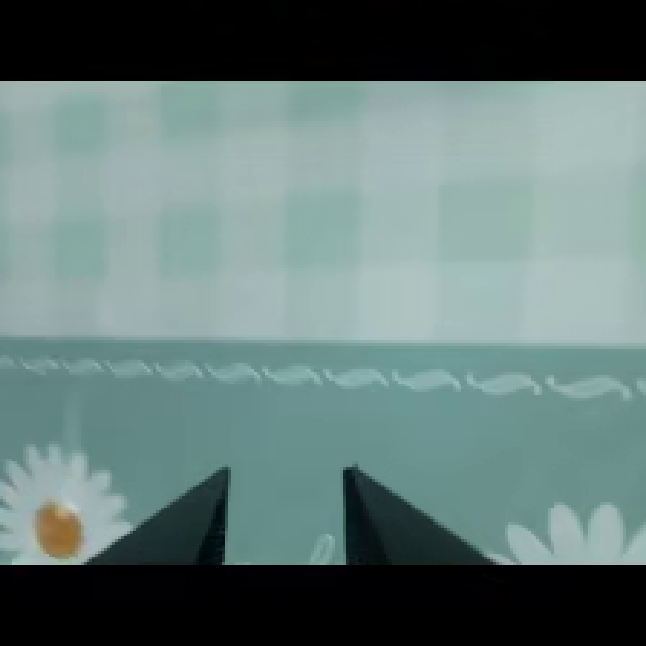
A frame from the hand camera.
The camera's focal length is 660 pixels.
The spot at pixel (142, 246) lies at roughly 15.7 inches from the camera.
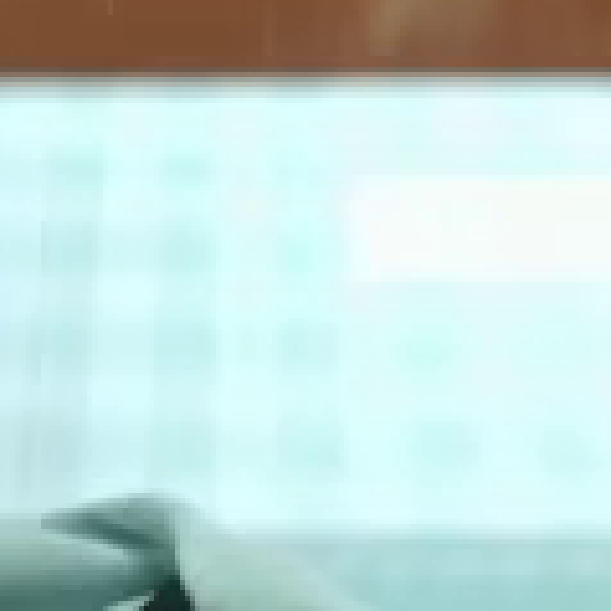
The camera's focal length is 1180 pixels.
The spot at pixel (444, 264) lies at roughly 31.7 inches from the camera.
